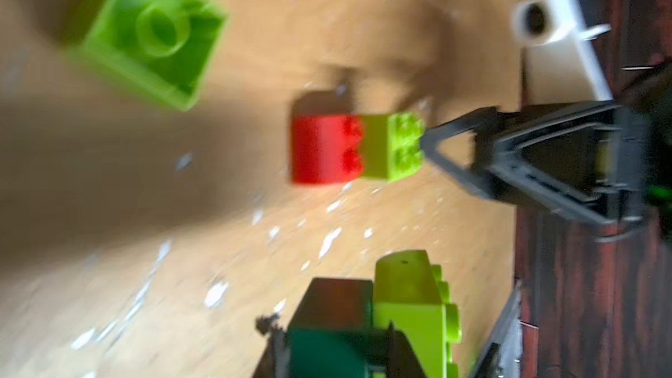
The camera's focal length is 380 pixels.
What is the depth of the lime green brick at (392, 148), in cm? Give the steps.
True size ≈ 3.1 cm
Opposite edges: (392, 115), (393, 180)
Size in the image = √((393 − 392)² + (180 − 115)²) = 65 px
Distance from the camera = focal length × true size / size in the image = 380 × 3.1 / 65 = 18.1 cm
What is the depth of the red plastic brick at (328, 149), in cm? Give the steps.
True size ≈ 3.4 cm
Opposite edges: (291, 150), (358, 149)
Size in the image = √((358 − 291)² + (150 − 149)²) = 67 px
Distance from the camera = focal length × true size / size in the image = 380 × 3.4 / 67 = 19.3 cm
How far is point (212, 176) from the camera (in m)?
0.149
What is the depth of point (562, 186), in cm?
21.2
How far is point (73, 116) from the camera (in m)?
0.110
